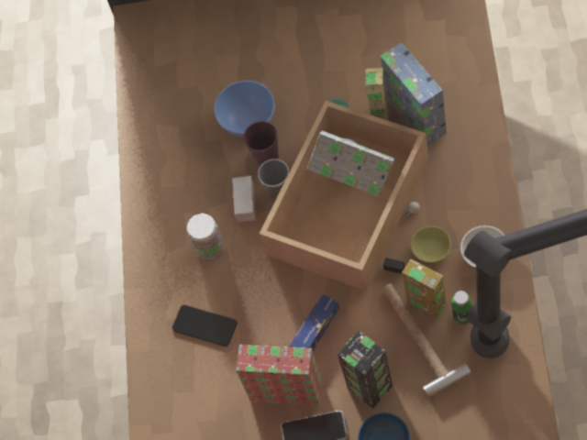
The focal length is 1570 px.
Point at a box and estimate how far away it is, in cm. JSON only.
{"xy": [414, 93], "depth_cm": 364.8}
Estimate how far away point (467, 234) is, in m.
3.651
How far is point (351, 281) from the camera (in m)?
3.655
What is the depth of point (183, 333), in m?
3.672
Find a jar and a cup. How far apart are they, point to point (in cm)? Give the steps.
Jar: pixel (205, 237), depth ≈ 364.7 cm
Cup: pixel (273, 176), depth ≈ 380.4 cm
Gap across the image ≈ 21.5 cm
Depth gap = 380.4 - 364.7 = 15.7 cm
Total distance = sqrt(gap across the image^2 + depth gap^2) = sqrt(21.5^2 + 15.7^2) = 26.6 cm
